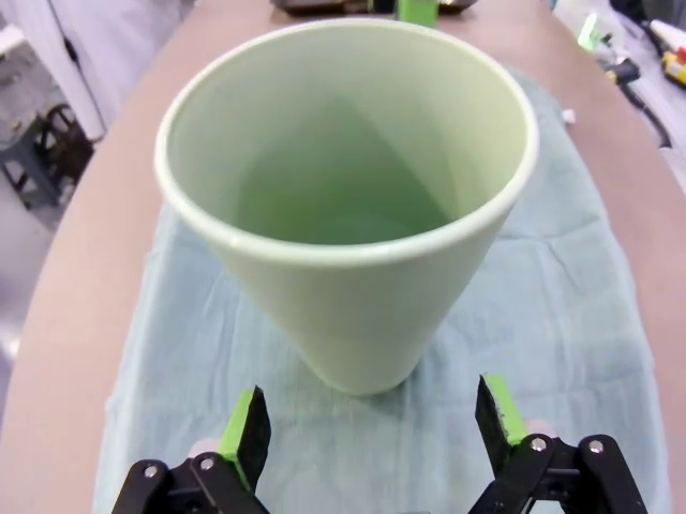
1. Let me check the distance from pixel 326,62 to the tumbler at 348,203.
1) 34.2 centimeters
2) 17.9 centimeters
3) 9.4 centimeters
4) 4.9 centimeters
4) 4.9 centimeters
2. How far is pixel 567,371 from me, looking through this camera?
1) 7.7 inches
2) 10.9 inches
1) 7.7 inches
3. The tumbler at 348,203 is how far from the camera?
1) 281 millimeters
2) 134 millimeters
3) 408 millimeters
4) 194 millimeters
2) 134 millimeters
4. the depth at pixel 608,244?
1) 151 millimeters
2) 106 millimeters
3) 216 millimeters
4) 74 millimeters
3) 216 millimeters
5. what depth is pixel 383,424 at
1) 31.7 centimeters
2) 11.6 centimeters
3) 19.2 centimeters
3) 19.2 centimeters
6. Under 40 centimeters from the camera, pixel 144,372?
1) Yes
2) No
1) Yes
